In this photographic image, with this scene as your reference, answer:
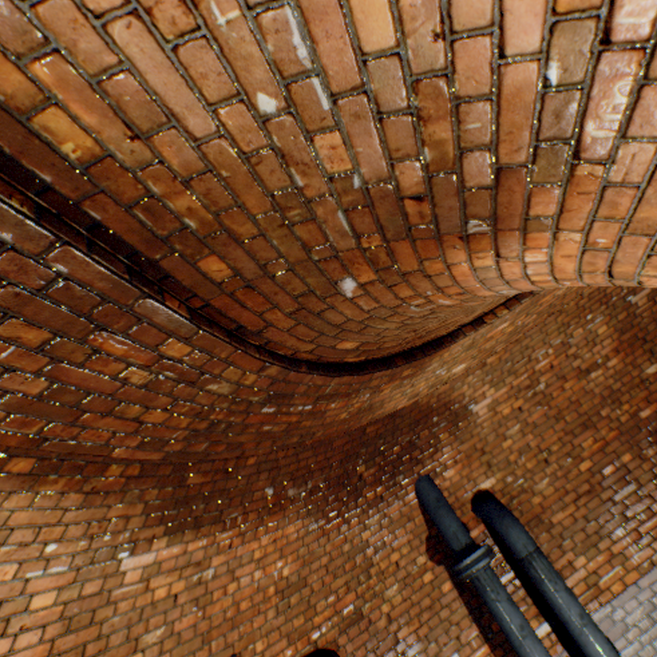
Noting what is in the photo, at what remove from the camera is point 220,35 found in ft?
2.83

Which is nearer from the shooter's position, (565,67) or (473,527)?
(565,67)

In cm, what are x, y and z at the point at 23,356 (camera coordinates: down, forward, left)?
(8, 134, 93)

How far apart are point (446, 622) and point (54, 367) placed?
474 cm

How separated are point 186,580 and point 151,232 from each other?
2774mm

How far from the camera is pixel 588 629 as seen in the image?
153 inches

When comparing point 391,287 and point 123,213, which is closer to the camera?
point 123,213

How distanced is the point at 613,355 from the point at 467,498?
235cm

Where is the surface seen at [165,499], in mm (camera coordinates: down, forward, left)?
(1059, 2722, 1008)

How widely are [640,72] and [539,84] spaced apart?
0.18m

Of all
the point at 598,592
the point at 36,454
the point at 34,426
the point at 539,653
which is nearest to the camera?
the point at 34,426

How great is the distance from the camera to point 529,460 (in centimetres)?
495

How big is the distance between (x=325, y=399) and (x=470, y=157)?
1954 millimetres

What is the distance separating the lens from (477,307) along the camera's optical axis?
296 centimetres

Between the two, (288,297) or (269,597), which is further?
(269,597)

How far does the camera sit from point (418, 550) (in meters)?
4.64

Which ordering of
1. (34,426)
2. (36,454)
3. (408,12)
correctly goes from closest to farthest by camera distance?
(408,12), (34,426), (36,454)

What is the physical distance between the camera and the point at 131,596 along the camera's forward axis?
2.77 metres

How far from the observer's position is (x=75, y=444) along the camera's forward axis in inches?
71.8

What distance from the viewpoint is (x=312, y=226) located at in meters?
1.44

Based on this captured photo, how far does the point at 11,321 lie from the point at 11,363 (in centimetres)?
18

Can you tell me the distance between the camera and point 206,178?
1202 millimetres

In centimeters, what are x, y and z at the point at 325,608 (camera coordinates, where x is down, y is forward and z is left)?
(263, 410, 2)
